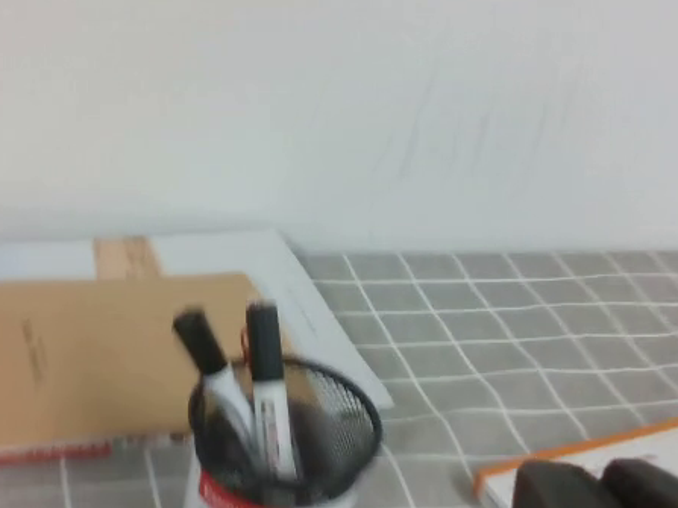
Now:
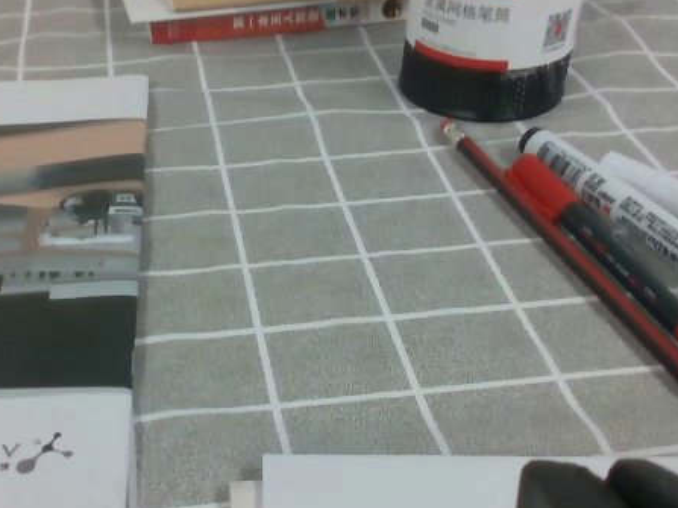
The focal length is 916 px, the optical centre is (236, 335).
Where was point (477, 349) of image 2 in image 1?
out of view
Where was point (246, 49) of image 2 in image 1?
[26, 482]
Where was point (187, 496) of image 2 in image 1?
out of view
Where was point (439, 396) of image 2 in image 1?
out of view
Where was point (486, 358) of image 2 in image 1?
out of view
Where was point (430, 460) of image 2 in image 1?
out of view
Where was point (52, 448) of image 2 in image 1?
out of view
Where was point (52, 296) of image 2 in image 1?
out of view
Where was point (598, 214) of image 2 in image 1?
out of view
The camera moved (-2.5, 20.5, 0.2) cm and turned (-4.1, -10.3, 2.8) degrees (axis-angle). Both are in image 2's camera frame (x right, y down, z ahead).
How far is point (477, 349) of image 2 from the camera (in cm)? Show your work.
Match in image 1: out of view, so can't triangulate
Depth ~ 32.2 cm
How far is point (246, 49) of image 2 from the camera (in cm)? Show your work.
Match in image 1: (26, 482)
Lens distortion: small
With the camera's turn undone = (26, 482) rotated by (4.1, 10.3, -2.8) degrees = (201, 418)
Shift in y = 418 - 49 = 369 px
Pixels from centre = 418 - 335 = 83 px
Depth = (focal length * move down - pixels from centre * move ahead) / shift = (916 * 20.5 - 83 * 0.2) / 369 = (18778 - 16.6) / 369 = 18761.4 / 369 = 50.8 cm
